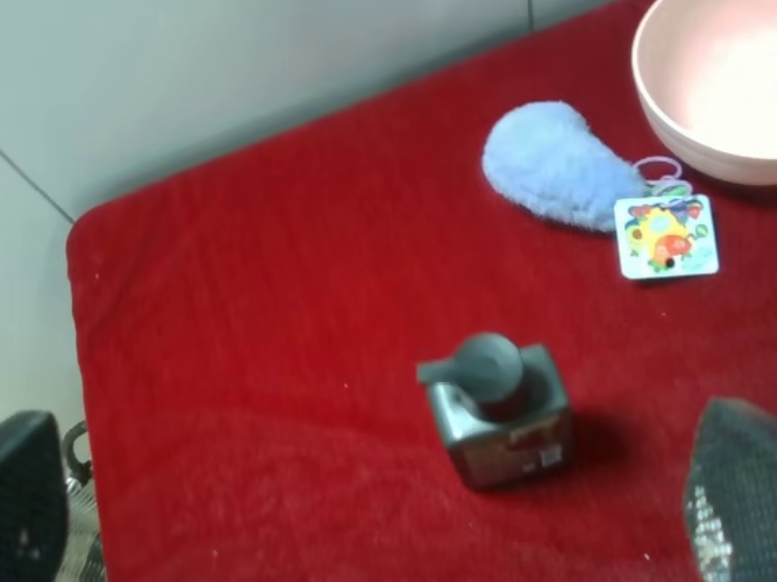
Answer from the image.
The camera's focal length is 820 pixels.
- the plush toy located at (546, 161) maximum length: 9.6 cm
- camera-to-plush toy located at (546, 161) distance: 49.7 cm
- the plush toy located at (546, 161) measured width: 5.9 cm
